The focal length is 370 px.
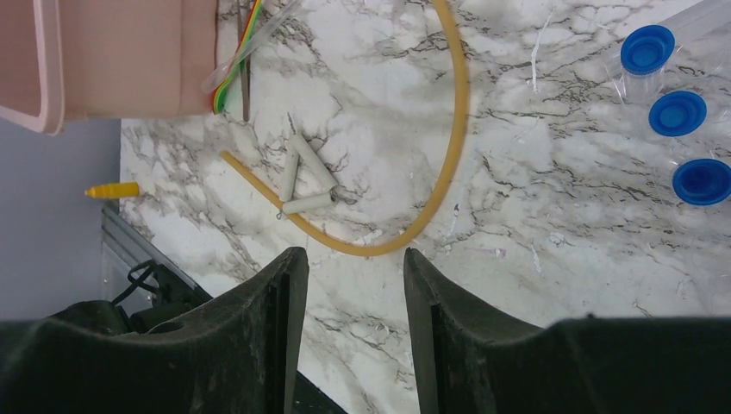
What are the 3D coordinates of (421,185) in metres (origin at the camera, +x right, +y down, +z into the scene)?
(0.036, -0.016, 0.255)

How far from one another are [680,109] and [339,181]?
22.3 centimetres

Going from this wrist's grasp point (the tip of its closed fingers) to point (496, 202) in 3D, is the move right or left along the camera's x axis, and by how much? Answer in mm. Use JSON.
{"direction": "right", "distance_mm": 83}

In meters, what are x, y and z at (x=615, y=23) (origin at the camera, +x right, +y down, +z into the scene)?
(0.121, -0.091, 0.180)

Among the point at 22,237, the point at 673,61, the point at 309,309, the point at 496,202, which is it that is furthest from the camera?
the point at 22,237

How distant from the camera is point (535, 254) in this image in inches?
8.50

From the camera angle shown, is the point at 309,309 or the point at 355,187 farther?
the point at 309,309

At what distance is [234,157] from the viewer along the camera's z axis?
1.240 feet

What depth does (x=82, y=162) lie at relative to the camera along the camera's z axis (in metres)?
0.560

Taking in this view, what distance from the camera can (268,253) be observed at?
364 mm

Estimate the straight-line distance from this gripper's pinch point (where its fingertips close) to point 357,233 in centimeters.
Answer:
14.5

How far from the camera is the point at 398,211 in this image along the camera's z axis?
26.9 centimetres

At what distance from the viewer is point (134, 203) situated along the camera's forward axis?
0.538m

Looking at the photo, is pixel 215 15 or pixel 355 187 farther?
pixel 215 15

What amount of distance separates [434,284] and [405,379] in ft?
0.697

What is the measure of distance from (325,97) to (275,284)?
0.222 m

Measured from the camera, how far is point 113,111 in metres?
0.296

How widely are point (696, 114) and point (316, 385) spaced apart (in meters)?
0.339

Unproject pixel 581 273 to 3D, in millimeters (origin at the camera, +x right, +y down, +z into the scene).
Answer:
(117, 35, 203)

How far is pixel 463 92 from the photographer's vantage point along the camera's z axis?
227 millimetres

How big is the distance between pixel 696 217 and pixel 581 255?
52 mm

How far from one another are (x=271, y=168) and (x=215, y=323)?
282mm

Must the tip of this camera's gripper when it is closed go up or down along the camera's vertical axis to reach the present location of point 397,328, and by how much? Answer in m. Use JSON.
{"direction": "down", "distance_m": 0.071}

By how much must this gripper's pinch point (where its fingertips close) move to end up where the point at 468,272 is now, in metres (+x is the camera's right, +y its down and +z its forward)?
(0.071, 0.022, 0.094)

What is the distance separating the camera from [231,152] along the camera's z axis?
37.9cm

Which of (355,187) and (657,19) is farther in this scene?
(355,187)

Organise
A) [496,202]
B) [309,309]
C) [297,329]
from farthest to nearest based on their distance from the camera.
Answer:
[309,309] → [496,202] → [297,329]
